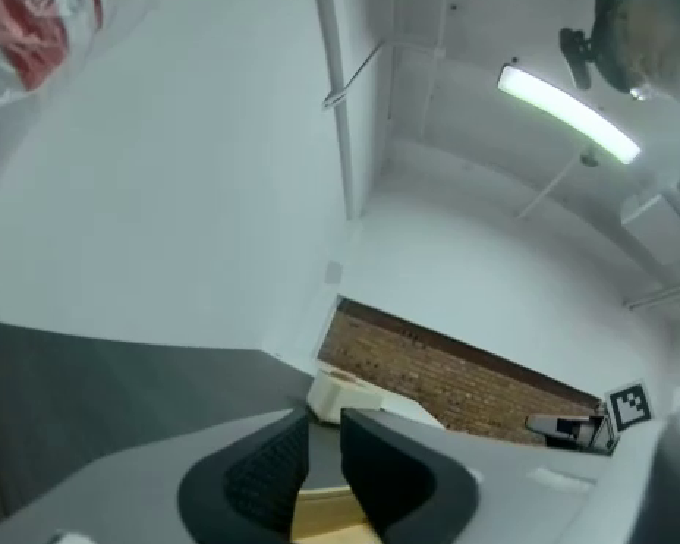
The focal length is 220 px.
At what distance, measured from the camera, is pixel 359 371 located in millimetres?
1914

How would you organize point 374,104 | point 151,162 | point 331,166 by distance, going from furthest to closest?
point 374,104
point 331,166
point 151,162

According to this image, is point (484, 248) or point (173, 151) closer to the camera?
point (173, 151)

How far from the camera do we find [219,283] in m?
0.721

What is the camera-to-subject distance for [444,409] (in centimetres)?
172.7

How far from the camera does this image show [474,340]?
181.7 centimetres

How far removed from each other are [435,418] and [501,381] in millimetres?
757

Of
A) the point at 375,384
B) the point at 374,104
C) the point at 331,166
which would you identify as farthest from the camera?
the point at 375,384

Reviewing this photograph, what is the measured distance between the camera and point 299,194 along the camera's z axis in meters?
1.084

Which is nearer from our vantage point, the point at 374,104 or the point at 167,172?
the point at 167,172

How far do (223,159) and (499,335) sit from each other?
2385mm

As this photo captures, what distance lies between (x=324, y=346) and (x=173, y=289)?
166.5 cm

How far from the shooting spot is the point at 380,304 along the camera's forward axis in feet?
6.529

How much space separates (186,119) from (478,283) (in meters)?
2.347

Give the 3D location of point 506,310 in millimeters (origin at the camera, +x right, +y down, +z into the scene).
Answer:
(1618, 319, 1880)

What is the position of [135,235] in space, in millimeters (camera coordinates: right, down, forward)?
(-457, -101, 390)

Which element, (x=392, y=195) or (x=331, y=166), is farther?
(x=392, y=195)

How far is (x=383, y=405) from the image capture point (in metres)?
1.079

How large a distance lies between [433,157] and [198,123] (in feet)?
7.596

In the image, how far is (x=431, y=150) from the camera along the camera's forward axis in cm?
210.3

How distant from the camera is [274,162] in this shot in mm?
810

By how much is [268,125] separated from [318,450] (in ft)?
3.189

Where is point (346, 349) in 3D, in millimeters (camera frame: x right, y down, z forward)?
(68, 728, 1996)
